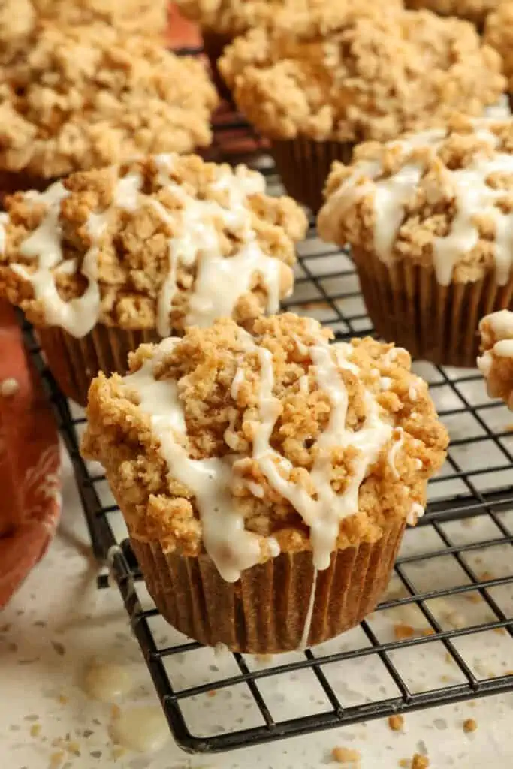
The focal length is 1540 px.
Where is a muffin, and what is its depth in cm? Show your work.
Position in the image: (267, 477)
Endpoints: (89, 424), (420, 514)
Size in the image = √((420 - 89)² + (514 - 424)²) = 343 px
True size ≈ 7.7 cm
Depth = focal length · true size / size in the image = 1540 · 7.7 / 343 = 34.6 cm
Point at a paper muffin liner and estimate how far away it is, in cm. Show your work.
Position in the image: (269, 595)
Endpoints: (154, 600), (384, 586)
Size in the image = √((384 - 154)² + (600 - 586)²) = 230 px
True size ≈ 5.3 cm
Depth = focal length · true size / size in the image = 1540 · 5.3 / 230 = 35.5 cm
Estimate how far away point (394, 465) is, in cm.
33.7
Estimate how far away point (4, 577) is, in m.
0.400
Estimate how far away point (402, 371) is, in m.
0.358
